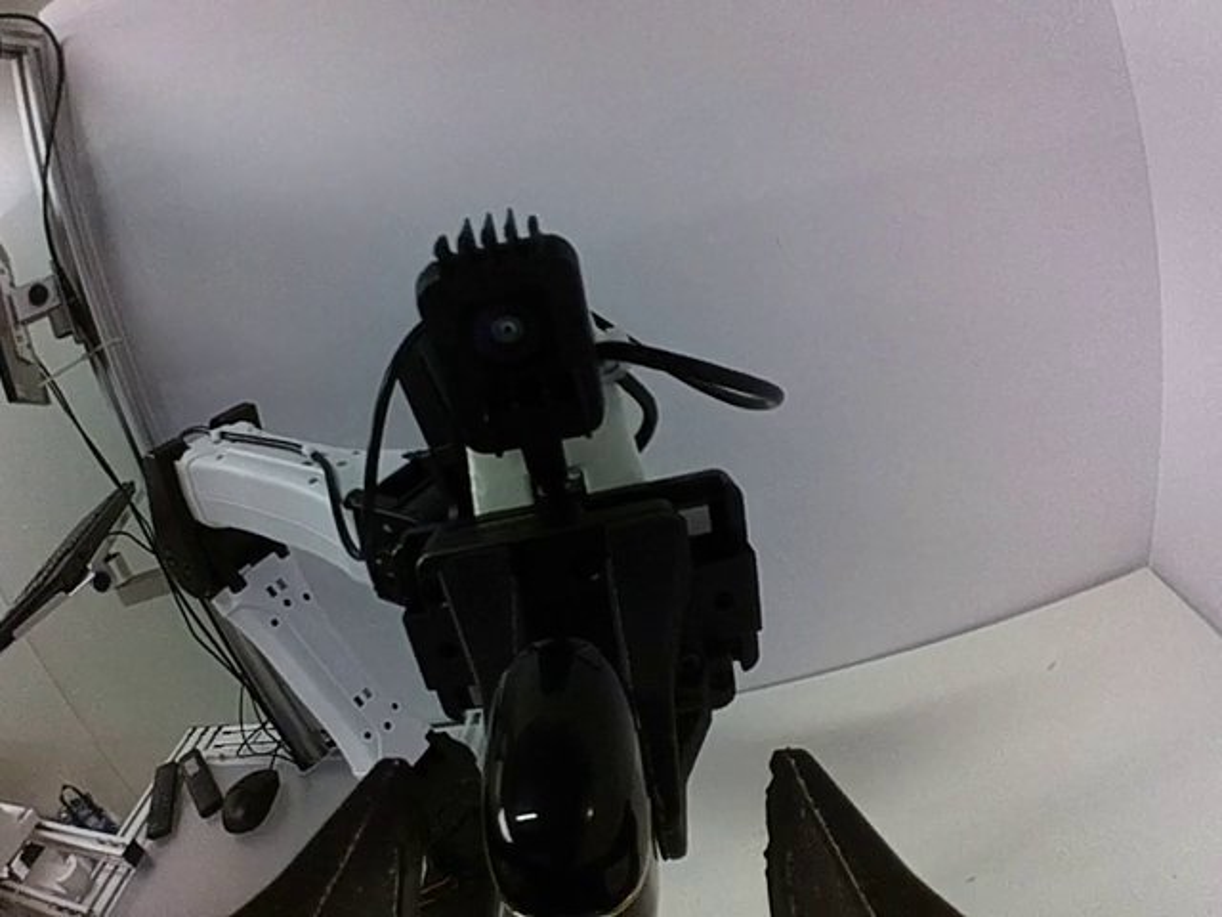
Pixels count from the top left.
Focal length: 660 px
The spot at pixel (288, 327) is 49 cm above the tabletop.
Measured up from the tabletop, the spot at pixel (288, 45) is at 74 cm.
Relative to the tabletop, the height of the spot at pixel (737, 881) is 0 cm.
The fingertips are 41 cm off the tabletop.
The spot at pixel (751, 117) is 55 cm above the tabletop.
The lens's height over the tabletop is 49 cm.
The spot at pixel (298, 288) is 52 cm above the tabletop.
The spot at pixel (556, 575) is 41 cm above the tabletop.
